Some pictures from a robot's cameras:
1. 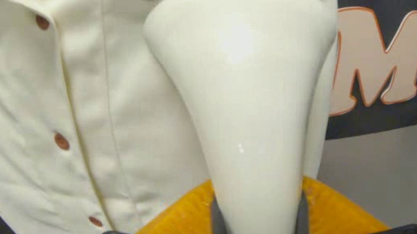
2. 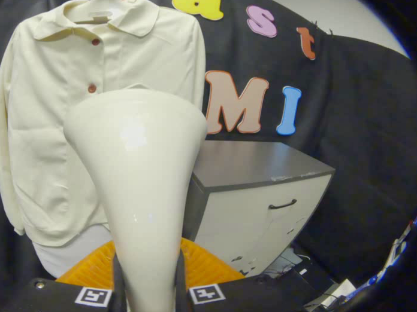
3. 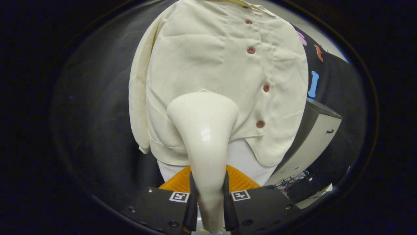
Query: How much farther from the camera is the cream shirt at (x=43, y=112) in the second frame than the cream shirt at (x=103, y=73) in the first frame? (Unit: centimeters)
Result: 6.2 centimetres
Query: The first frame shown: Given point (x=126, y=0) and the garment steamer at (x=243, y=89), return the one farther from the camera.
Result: Point (x=126, y=0)
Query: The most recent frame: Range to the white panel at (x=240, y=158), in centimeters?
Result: 21.3 centimetres
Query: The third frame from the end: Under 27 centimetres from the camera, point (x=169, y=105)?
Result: Yes
